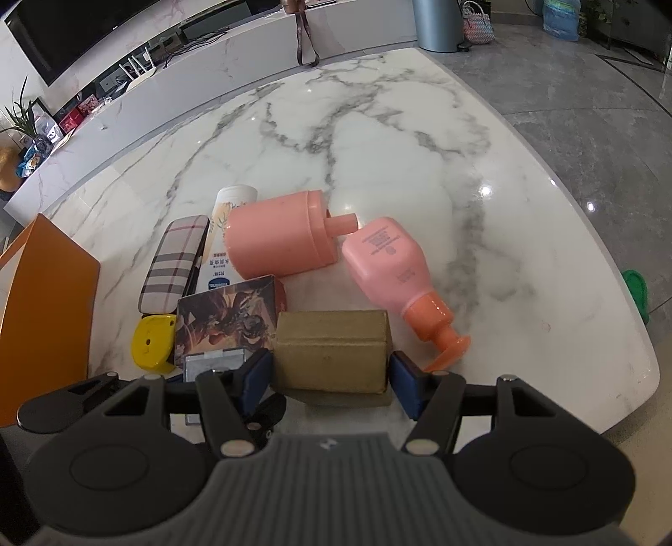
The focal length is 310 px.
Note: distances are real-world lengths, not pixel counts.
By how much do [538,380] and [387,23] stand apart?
1.702 metres

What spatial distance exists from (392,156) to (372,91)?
0.467 feet

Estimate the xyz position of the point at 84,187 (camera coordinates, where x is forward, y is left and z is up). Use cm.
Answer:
(47.8, 50.7, 19.6)

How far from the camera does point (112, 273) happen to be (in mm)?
312

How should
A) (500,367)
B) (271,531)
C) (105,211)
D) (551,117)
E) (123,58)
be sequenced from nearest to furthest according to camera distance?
1. (271,531)
2. (500,367)
3. (105,211)
4. (551,117)
5. (123,58)

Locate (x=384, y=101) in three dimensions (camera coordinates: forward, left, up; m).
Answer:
(0.337, -0.065, 0.222)

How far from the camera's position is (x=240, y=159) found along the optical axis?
34.1 cm

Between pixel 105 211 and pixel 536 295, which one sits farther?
pixel 105 211

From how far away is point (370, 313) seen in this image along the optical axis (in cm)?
13.5

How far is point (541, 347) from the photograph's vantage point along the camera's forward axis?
173 millimetres

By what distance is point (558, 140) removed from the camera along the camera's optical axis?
30.23 inches

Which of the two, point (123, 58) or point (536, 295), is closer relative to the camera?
point (536, 295)

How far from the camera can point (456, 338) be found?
0.549 ft

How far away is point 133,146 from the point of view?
141.1 cm

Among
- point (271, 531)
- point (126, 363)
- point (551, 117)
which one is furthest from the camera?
point (551, 117)

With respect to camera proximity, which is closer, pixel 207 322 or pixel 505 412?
pixel 505 412

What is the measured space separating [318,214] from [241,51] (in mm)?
1543

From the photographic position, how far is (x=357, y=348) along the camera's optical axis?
0.124 m

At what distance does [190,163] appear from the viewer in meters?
0.373

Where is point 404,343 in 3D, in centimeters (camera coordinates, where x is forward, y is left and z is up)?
(20.0, -4.7, -4.0)

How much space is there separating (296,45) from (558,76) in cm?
128.9

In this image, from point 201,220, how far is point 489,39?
5.769 ft

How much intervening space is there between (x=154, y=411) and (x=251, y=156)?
33.2cm
